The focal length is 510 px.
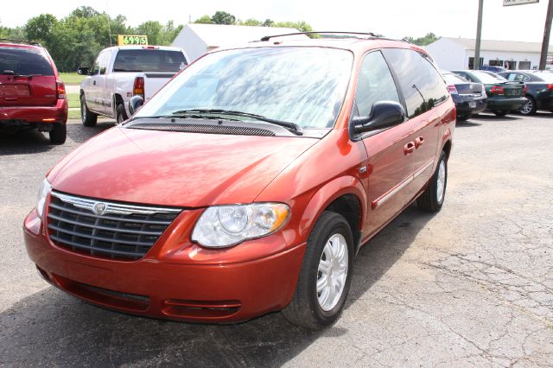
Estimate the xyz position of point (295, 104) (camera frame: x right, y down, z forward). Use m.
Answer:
(0.13, -0.54, 3.50)

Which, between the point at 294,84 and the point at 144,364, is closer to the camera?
the point at 144,364

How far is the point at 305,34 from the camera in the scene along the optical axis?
460 centimetres

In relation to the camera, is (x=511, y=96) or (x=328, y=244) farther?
(x=511, y=96)

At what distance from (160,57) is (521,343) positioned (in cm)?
980

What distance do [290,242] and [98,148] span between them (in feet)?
5.04

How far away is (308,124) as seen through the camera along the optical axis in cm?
335

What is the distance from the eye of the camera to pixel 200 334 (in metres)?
3.15

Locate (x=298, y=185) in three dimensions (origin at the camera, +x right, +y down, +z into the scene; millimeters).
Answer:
(120, 7, 2771)

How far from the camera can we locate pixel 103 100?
36.7 feet

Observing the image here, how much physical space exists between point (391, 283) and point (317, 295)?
114 cm

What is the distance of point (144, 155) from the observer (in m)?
3.06

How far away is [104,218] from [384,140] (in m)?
2.13

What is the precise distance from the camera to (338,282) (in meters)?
3.26

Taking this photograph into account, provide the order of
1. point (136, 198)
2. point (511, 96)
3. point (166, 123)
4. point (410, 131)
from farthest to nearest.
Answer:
point (511, 96) > point (410, 131) > point (166, 123) > point (136, 198)

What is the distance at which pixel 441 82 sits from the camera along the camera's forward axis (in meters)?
5.80

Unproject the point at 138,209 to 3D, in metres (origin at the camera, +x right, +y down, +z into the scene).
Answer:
(-0.70, 0.13, 2.57)

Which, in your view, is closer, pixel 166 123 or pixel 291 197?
pixel 291 197

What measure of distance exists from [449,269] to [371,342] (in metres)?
1.45

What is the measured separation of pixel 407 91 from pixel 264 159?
2.17 metres

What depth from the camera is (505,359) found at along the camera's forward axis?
290cm

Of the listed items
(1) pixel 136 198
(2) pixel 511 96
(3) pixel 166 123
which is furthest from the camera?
(2) pixel 511 96

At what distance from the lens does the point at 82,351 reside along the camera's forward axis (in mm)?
2916
